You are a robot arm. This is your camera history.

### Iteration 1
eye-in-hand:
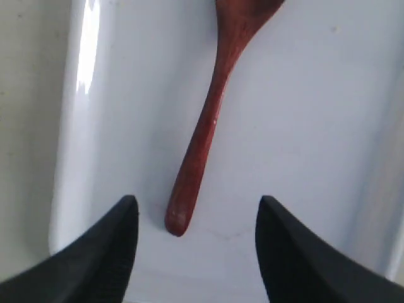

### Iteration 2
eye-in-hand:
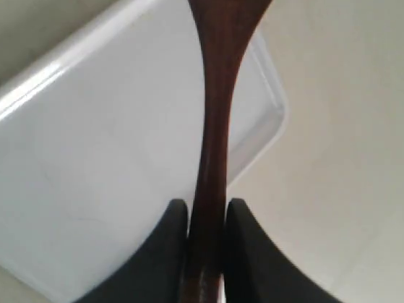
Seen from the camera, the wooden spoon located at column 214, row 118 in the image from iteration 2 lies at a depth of 10 centimetres.
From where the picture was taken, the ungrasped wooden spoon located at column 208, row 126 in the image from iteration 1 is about 18 centimetres away.
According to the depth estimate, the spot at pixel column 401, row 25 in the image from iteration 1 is 17 centimetres from the camera.
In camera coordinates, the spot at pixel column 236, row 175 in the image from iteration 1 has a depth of 19 centimetres.
